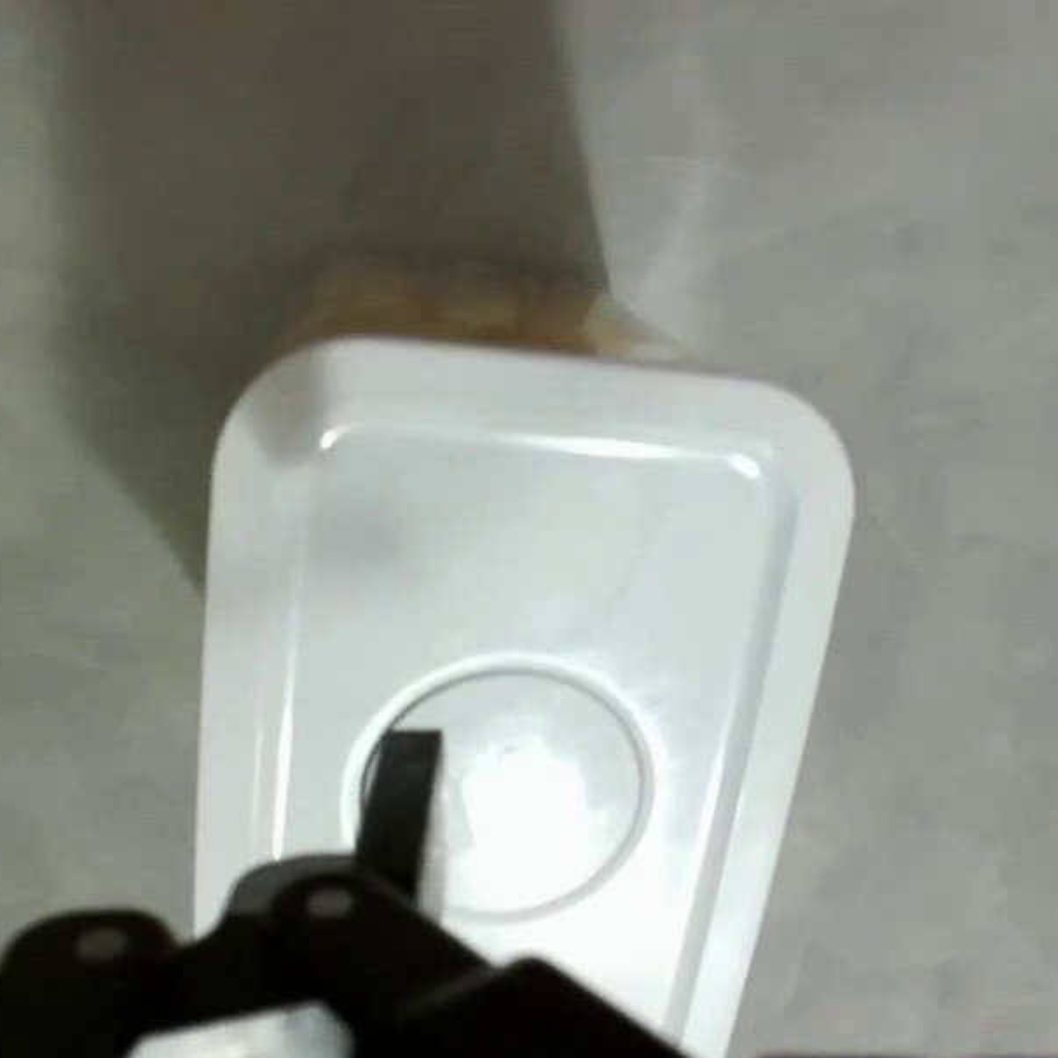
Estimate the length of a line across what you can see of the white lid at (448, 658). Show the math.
True size ≈ 10.5 cm
Endpoints: (209, 604), (801, 738)
Apparent size = √((801 − 209)² + (738 − 604)²) = 607 px
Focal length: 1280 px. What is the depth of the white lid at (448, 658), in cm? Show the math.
Distance = focal length × true size ÷ apparent size = 1280 × 10.5 ÷ 607 = 22.1 cm
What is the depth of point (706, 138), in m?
0.343
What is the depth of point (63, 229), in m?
0.328
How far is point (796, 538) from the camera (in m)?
0.212
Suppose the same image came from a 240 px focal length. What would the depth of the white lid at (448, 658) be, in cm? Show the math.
Distance = focal length × true size ÷ apparent size = 240 × 10.5 ÷ 607 = 4.2 cm
